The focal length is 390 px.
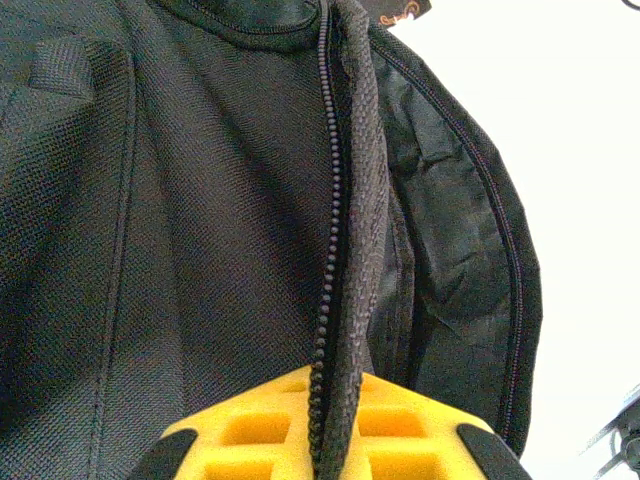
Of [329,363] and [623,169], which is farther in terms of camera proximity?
[623,169]

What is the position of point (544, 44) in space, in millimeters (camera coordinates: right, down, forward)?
(197, -170, 342)

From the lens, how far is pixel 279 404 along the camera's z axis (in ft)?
0.24

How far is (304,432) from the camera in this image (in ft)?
0.21

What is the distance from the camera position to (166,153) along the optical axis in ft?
0.46

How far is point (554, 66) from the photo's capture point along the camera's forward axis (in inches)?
13.58

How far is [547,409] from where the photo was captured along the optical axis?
12.65 inches

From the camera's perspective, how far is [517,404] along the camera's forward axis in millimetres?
166

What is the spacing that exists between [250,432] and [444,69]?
0.30 m

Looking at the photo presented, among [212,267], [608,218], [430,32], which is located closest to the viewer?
[212,267]

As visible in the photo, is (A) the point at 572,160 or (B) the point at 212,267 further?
(A) the point at 572,160

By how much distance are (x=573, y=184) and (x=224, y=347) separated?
343 mm

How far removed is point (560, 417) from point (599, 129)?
26.0 centimetres

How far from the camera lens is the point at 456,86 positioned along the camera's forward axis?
1.007ft

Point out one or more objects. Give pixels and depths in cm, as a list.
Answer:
- backpack (200, 250): 13.7 cm

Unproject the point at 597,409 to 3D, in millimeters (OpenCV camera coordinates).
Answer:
(242, 151, 341)

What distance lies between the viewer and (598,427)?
0.34 meters

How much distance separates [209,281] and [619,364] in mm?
391
